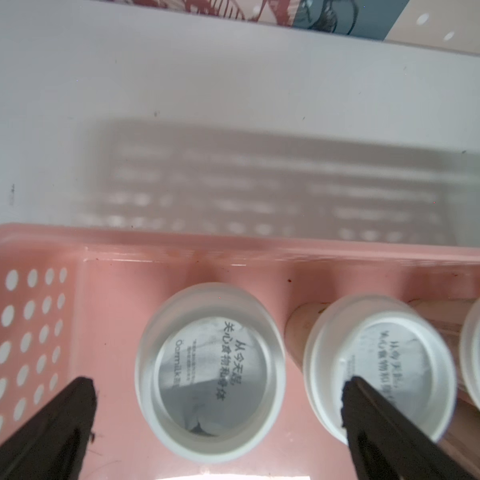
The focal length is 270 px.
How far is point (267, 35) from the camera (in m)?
0.228
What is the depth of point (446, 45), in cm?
25.0
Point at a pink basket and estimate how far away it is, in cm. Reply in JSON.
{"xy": [94, 282], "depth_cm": 18.8}
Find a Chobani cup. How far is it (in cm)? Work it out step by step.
Position in the image: (366, 337)
Opposite edges: (302, 370), (453, 366)
Span in the image = sqrt((453 - 302)^2 + (370 - 366)^2) = 151 px
Real span ≈ 7.1 cm
Depth = focal length * real span / span in the image = 270 * 7.1 / 151 = 12.7 cm
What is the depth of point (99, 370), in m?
0.183
